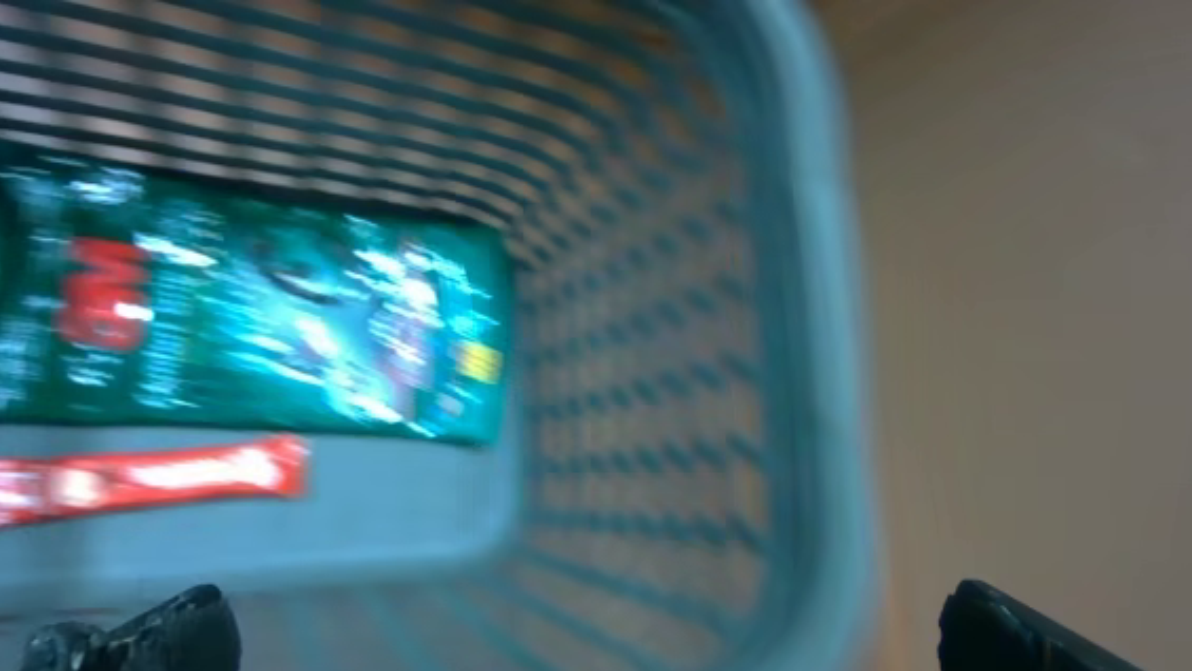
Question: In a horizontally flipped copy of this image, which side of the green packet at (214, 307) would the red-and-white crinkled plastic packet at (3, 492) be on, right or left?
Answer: Right

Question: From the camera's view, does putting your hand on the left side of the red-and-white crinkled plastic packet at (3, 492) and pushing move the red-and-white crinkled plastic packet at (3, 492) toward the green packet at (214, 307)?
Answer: Yes

